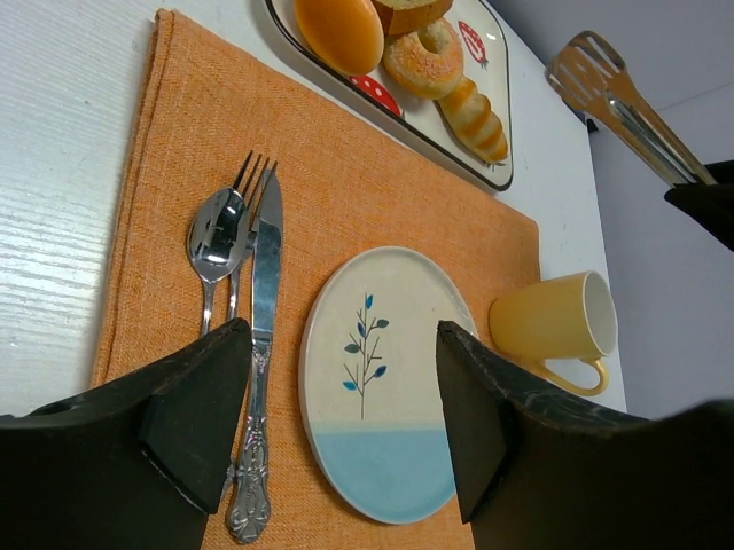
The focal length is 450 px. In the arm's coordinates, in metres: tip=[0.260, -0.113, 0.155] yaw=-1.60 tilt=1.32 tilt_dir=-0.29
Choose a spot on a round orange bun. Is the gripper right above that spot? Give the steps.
Round orange bun: at (342, 29)
Where the gripper would land: (172, 366)
Offset right in the image ≈ 0.074 m
Offset up in the image ≈ 0.259 m
Image right, in the arm's axes = (cos(yaw), sin(yaw)) = (cos(-1.60), sin(-1.60)) = (-0.029, -1.000)
Image up, in the arm's axes = (-sin(yaw), cos(yaw)) = (1.000, -0.029)
Move = offset right × image right + offset up × image up = 0.074 × (-0.029, -1.000) + 0.259 × (1.000, -0.029) = (0.257, -0.082) m
New position = tip + move = (0.260, -0.113) + (0.257, -0.082) = (0.517, -0.195) m
Length of the move = √(0.257² + (-0.082)²) = 0.270 m
Lined up (within 0.02 m)? 0.270 ≥ 0.02, so no
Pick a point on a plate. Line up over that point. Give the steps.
Plate: at (368, 383)
Where the gripper would land: (172, 366)
Offset right in the image ≈ 0.139 m
Offset up in the image ≈ 0.001 m
Image right, in the arm's axes = (cos(yaw), sin(yaw)) = (cos(-1.60), sin(-1.60)) = (-0.029, -1.000)
Image up, in the arm's axes = (-sin(yaw), cos(yaw)) = (1.000, -0.029)
Move = offset right × image right + offset up × image up = 0.139 × (-0.029, -1.000) + 0.001 × (1.000, -0.029) = (-0.003, -0.139) m
New position = tip + move = (0.260, -0.113) + (-0.003, -0.139) = (0.257, -0.252) m
Length of the move = √((-0.003)² + (-0.139)²) = 0.139 m
Lined up already (within 0.02 m)? 0.139 ≥ 0.02, so no
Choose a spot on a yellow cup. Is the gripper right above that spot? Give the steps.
Yellow cup: at (562, 317)
Where the gripper would land: (172, 366)
Offset right in the image ≈ 0.308 m
Offset up in the image ≈ 0.066 m
Image right, in the arm's axes = (cos(yaw), sin(yaw)) = (cos(-1.60), sin(-1.60)) = (-0.029, -1.000)
Image up, in the arm's axes = (-sin(yaw), cos(yaw)) = (1.000, -0.029)
Move = offset right × image right + offset up × image up = 0.308 × (-0.029, -1.000) + 0.066 × (1.000, -0.029) = (0.057, -0.310) m
New position = tip + move = (0.260, -0.113) + (0.057, -0.310) = (0.317, -0.423) m
Length of the move = √(0.057² + (-0.310)²) = 0.315 m
Lined up (within 0.02 m)? 0.315 ≥ 0.02, so no
